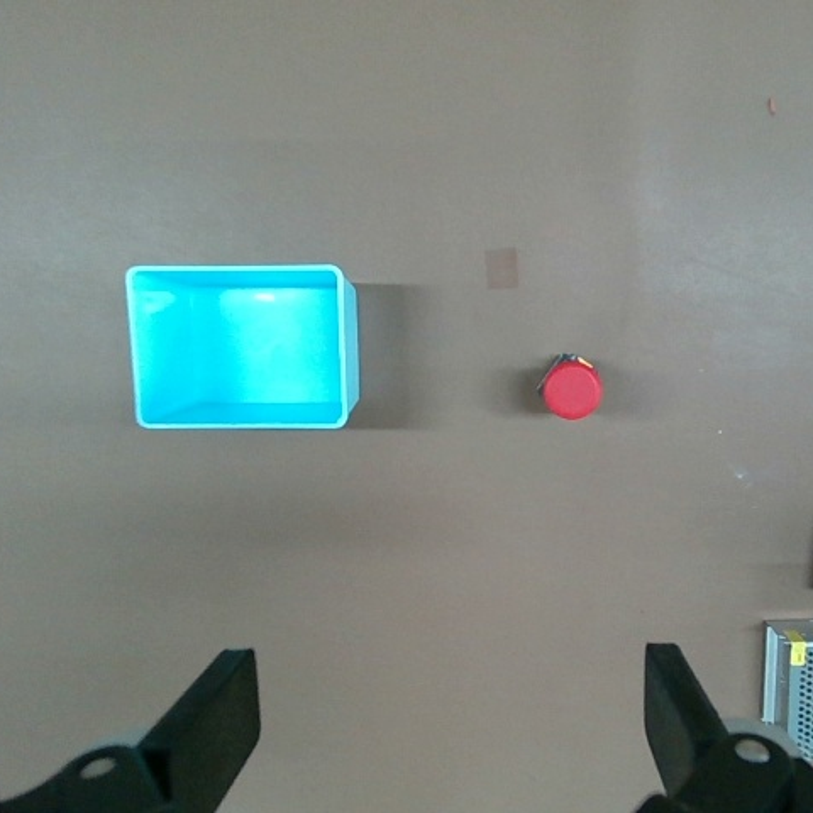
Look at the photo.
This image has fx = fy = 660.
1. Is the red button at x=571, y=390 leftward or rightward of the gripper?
That's right.
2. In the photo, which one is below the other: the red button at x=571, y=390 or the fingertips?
The fingertips appear below the red button at x=571, y=390 in the photo.
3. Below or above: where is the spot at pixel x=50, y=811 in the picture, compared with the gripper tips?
In the picture, the spot at pixel x=50, y=811 is below the gripper tips.
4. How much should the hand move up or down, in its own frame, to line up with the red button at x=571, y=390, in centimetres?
The gripper should go 5.4 centimetres up.
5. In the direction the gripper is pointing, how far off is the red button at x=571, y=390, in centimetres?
27.6 centimetres in the pointing direction.
